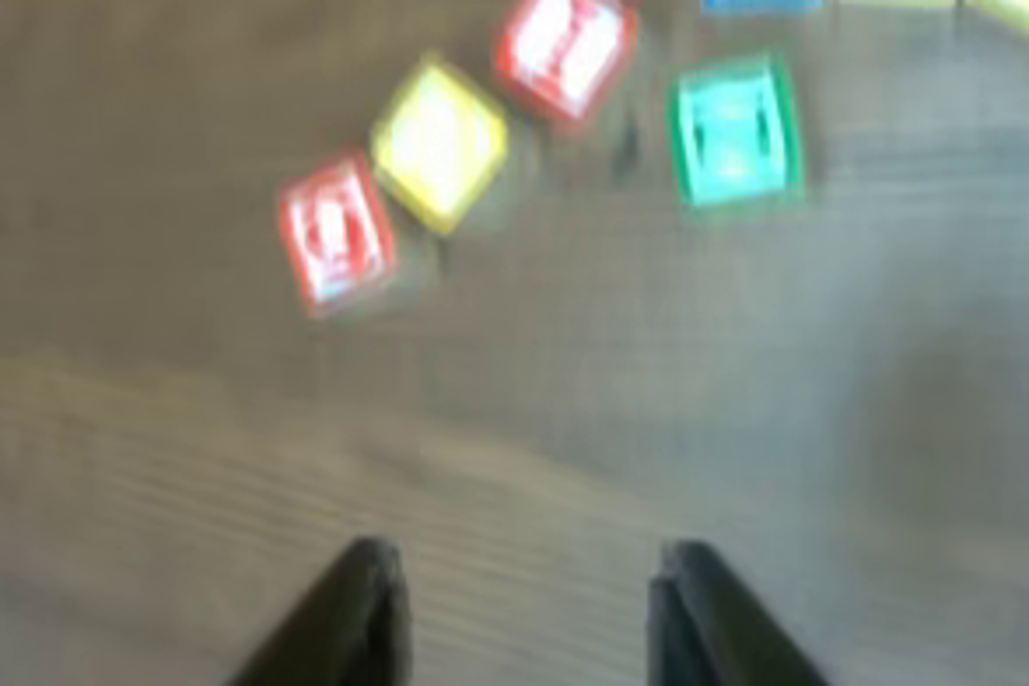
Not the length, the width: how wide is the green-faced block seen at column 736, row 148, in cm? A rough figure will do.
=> approximately 3 cm
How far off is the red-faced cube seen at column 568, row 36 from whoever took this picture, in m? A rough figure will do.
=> approximately 0.29 m
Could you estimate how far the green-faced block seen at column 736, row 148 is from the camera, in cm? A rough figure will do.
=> approximately 27 cm
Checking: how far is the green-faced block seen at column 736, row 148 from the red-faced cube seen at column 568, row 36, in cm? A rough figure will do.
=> approximately 5 cm
